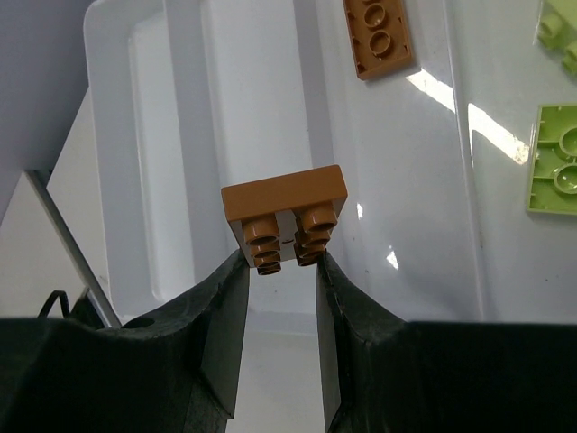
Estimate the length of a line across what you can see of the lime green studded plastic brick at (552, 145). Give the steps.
Actual size ≈ 4.7 cm
Endpoints: (552, 105), (552, 212)
Size in the image = 212 − 105 = 107 px
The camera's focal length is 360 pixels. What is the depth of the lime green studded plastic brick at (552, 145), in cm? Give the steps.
Distance = focal length × actual size / size in the image = 360 × 4.7 / 107 = 15.8 cm
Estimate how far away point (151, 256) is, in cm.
33.2
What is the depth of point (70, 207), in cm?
41.6
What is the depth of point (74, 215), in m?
0.413
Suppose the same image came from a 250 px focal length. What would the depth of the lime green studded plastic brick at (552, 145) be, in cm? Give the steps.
Distance = focal length × actual size / size in the image = 250 × 4.7 / 107 = 11.0 cm
